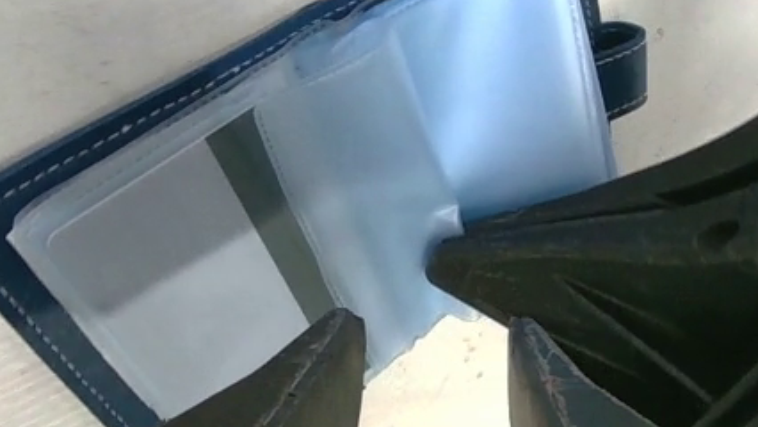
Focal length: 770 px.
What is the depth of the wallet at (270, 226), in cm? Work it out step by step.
Real span ≈ 17.1 cm
Edge pixels: (37, 352), (640, 28)
Apparent span = √((640 − 37)² + (352 − 28)²) = 685 px
Distance from the camera = focal length × real span / apparent span = 770 × 17.1 / 685 = 19.2 cm
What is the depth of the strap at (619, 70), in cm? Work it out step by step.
Real span ≈ 2.5 cm
Edge pixels: (619, 22), (619, 114)
Apparent span = 114 − 22 = 92 px
Distance from the camera = focal length × real span / apparent span = 770 × 2.5 / 92 = 20.9 cm
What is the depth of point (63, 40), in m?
0.14
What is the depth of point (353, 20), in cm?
17.0
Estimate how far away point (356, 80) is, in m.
0.18
